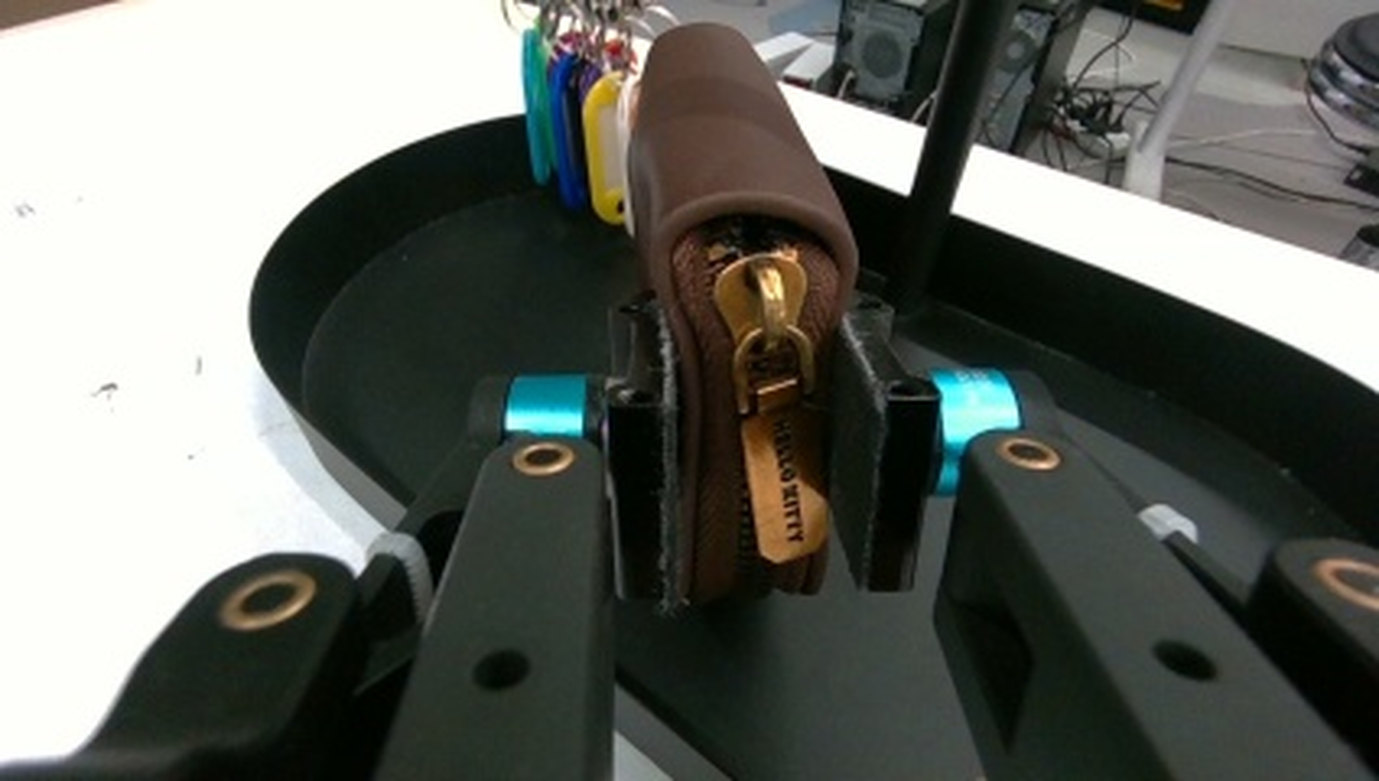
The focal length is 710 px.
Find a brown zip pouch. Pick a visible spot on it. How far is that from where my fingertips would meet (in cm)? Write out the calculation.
Where the fingertips would meet: at (744, 431), depth ≈ 11.2 cm
Brown zip pouch: at (743, 235), depth ≈ 9.8 cm
Forward = object depth - fingertip depth = 9.8 - 11.2 = -1.4 cm
Right of the fingertips ≈ -0.1 cm
Down from the fingertips ≈ -2.8 cm
Total distance = √(forward² + right² + down²) = √((-1.4)² + (-0.1)² + (-2.8)²) = 3.1 cm
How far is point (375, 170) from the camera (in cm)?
21.3
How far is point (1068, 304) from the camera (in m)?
0.19
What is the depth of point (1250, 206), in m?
1.41
